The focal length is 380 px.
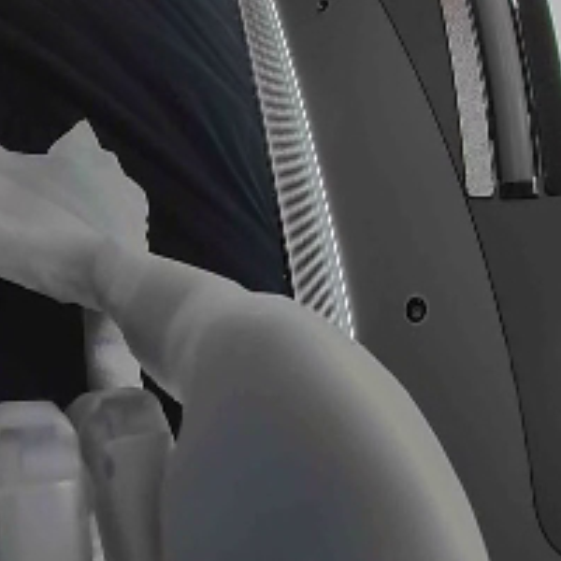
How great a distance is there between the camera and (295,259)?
167.0 cm

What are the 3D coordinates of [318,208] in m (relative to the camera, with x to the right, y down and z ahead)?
(0.168, -0.249, 1.667)

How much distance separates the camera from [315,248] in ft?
5.341

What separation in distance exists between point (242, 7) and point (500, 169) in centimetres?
234.7

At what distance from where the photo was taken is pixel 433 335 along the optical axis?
4.208 feet

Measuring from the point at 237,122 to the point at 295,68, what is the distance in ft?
1.659

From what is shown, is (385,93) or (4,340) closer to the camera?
(4,340)

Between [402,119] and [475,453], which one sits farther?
[402,119]

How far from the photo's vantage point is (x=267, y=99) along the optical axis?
1983 millimetres

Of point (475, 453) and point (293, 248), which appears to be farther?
point (293, 248)

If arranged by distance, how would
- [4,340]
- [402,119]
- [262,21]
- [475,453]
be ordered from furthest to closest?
1. [262,21]
2. [402,119]
3. [475,453]
4. [4,340]

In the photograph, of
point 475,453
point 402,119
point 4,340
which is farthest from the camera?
point 402,119

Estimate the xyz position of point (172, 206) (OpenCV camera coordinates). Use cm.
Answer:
(-30.2, -17.6, 105.3)

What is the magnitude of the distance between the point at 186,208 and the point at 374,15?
1.297 meters

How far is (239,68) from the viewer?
1928 mm

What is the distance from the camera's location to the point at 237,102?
1.743m

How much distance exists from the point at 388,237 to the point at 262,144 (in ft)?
2.469

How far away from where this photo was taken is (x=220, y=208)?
130.6cm

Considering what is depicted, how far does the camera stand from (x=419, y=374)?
1277 mm

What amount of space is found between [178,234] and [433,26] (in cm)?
134.8

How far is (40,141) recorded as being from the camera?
0.675 meters

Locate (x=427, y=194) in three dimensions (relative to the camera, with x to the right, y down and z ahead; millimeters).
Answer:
(560, -267, 1411)

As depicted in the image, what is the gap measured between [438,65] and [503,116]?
1275 millimetres
